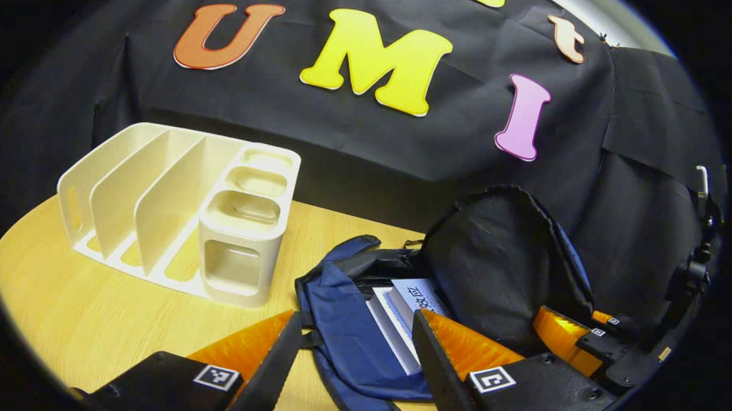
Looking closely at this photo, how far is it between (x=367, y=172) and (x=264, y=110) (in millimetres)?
327

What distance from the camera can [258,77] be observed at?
19.99 inches

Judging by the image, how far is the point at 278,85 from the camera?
534 millimetres

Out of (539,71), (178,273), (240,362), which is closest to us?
(240,362)

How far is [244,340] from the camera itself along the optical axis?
9.3 centimetres

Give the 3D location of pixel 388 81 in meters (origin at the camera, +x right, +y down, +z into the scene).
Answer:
(0.055, -0.349, 0.542)

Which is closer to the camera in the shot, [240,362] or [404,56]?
[240,362]

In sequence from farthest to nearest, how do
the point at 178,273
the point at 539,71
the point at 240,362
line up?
the point at 539,71 → the point at 178,273 → the point at 240,362

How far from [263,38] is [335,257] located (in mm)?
635

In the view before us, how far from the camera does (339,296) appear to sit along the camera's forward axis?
0.331 metres

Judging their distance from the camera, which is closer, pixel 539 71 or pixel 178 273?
pixel 178 273

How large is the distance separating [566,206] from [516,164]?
27.4cm

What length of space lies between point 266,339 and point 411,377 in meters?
0.251

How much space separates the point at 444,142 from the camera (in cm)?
60.9

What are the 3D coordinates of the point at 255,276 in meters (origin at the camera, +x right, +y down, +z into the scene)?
(-0.148, 0.107, 0.295)

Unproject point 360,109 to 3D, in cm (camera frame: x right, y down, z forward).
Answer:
(-1.4, -26.5, 56.3)

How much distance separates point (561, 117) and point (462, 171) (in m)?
0.404

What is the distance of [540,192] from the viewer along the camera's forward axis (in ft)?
2.097

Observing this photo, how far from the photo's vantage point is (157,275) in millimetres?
261

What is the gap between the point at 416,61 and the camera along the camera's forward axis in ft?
1.695

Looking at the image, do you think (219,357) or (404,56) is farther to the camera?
(404,56)

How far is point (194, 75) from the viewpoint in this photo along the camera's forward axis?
0.455 m

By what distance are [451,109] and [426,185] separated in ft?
0.800
